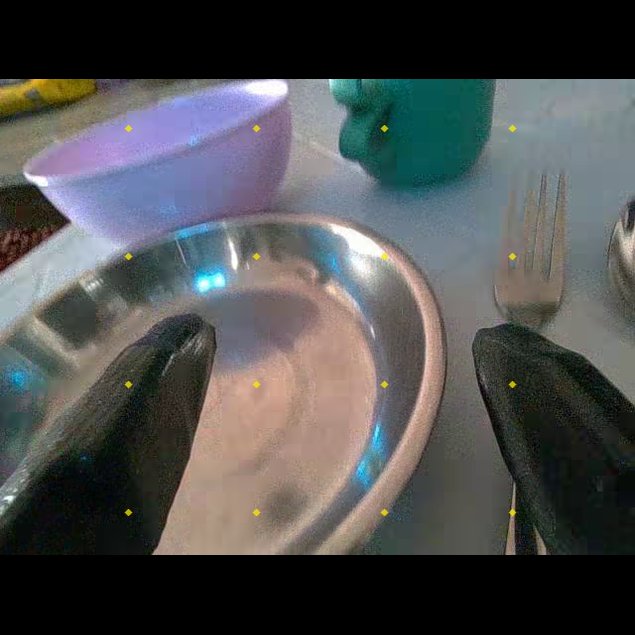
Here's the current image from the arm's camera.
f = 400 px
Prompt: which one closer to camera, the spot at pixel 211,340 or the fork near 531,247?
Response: The spot at pixel 211,340.

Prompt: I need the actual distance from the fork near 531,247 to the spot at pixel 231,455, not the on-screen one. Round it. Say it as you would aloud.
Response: Six inches.

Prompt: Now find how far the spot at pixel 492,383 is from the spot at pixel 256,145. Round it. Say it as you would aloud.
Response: Six inches.

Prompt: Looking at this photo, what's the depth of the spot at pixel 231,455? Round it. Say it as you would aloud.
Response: Five inches.

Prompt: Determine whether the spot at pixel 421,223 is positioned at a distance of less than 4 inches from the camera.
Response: Nope.

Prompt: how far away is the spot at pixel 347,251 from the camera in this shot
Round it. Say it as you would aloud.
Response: Six inches.

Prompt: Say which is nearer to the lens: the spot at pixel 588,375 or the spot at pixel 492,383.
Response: The spot at pixel 588,375.

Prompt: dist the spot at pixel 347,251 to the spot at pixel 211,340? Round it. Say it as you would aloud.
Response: Three inches.

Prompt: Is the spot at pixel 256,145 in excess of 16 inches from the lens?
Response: Nope.

